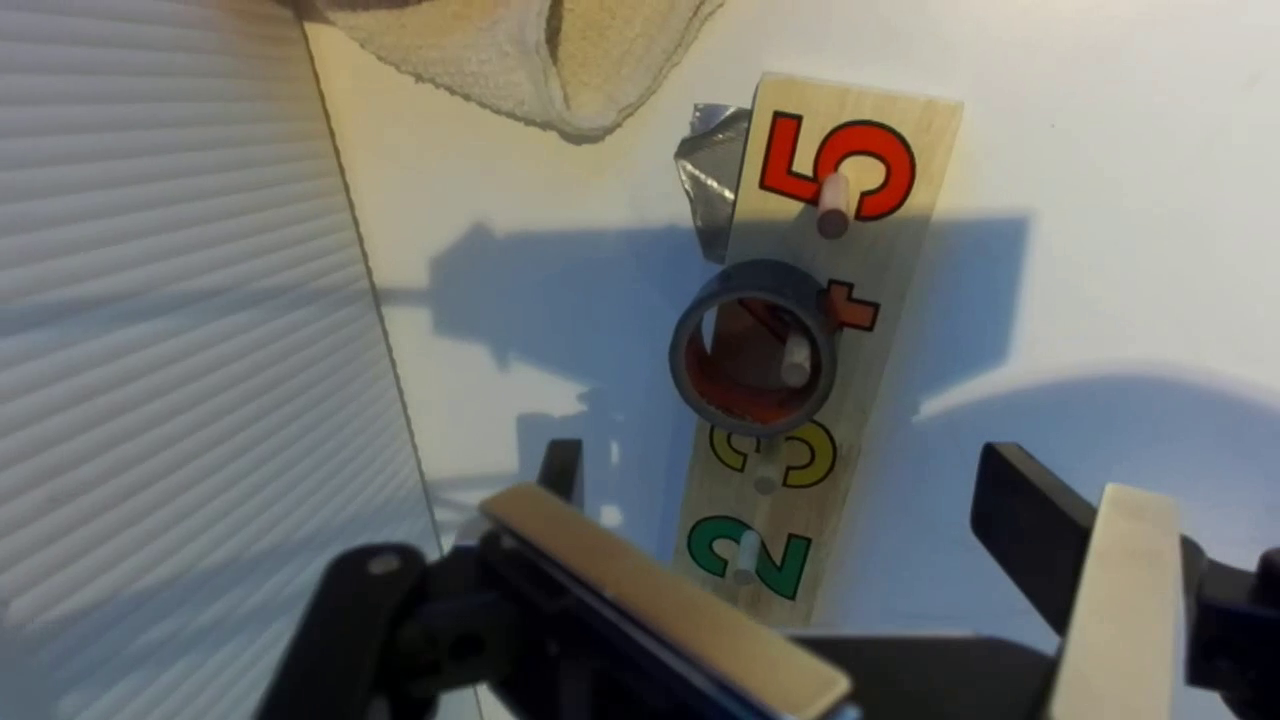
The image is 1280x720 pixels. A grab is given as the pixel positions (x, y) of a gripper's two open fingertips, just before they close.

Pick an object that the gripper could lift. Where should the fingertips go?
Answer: [[651, 355], [935, 365]]

